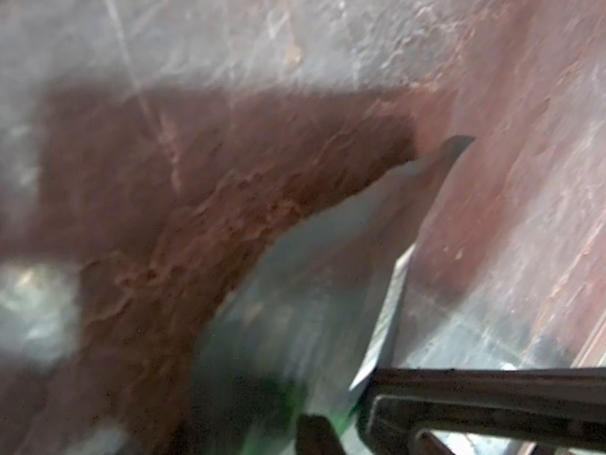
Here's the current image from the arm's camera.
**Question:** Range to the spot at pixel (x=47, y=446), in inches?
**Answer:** 3.0 in.

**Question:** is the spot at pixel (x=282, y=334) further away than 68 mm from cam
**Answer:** Yes

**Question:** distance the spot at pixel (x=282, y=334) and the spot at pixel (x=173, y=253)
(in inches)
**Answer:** 1.3 in or so.

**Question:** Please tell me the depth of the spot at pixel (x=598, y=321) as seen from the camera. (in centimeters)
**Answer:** Roughly 37.1 cm.

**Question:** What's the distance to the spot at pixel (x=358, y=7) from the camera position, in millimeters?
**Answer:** I'd estimate 90 mm.

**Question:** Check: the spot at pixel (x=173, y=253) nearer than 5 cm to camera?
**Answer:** No

